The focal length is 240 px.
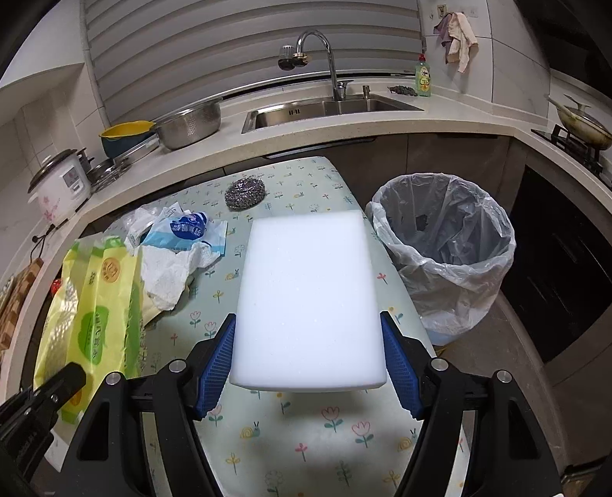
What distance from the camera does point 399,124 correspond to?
540mm

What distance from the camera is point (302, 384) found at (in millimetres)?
87

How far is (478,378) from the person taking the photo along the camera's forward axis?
0.06 metres

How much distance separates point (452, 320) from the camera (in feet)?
0.95

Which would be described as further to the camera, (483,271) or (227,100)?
(227,100)

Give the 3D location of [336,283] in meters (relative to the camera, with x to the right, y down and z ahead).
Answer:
(0.014, 0.017, 0.113)

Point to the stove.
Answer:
(558, 140)

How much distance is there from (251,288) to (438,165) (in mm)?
759

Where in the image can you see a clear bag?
(447, 253)

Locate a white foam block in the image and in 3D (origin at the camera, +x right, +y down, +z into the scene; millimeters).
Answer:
(307, 307), at (1, 27, 108)

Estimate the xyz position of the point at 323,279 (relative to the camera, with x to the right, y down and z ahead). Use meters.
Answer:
(0.008, 0.015, 0.115)

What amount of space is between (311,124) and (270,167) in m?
0.15

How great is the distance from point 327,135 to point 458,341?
0.95 m

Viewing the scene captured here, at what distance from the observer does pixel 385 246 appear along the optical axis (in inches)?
12.09

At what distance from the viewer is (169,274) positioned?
0.28 metres

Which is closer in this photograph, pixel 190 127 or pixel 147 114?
pixel 190 127

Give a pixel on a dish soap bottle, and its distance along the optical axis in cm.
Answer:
(424, 78), 80.0 cm

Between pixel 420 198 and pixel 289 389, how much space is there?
0.46 meters

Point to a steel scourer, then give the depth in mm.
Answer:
[245, 195], 403 mm

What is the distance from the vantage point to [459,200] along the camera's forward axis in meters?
0.40

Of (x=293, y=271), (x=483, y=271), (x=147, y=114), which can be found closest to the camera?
(x=293, y=271)

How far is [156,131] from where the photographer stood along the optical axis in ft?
2.04
